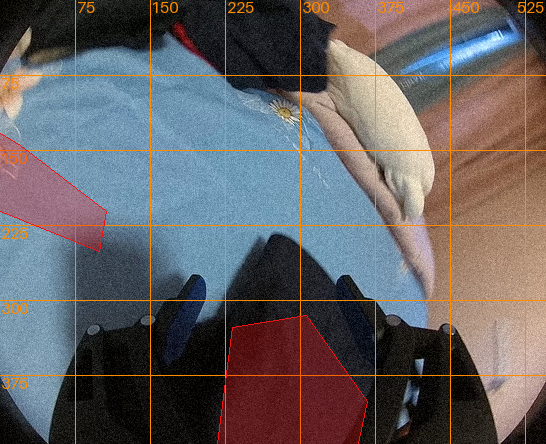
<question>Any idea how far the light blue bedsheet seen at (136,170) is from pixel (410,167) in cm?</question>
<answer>Somewhere around 56.9 cm.</answer>
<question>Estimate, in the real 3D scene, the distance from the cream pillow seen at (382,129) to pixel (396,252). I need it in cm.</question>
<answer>36.3 cm</answer>
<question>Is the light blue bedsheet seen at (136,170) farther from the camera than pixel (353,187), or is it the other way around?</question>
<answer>Pixel (353,187).</answer>
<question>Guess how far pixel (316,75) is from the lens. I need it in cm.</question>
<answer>It's roughly 26.6 cm from the lens.</answer>
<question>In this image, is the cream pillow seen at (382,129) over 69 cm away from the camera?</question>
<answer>no</answer>
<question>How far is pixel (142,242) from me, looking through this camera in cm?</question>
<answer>13.6 cm, roughly.</answer>
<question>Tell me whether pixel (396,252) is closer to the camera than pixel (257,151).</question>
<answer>no</answer>
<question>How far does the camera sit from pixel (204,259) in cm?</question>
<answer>Pixel (204,259) sits about 16.5 cm away.</answer>
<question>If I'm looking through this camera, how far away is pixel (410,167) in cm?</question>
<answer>It's 44.4 cm away.</answer>
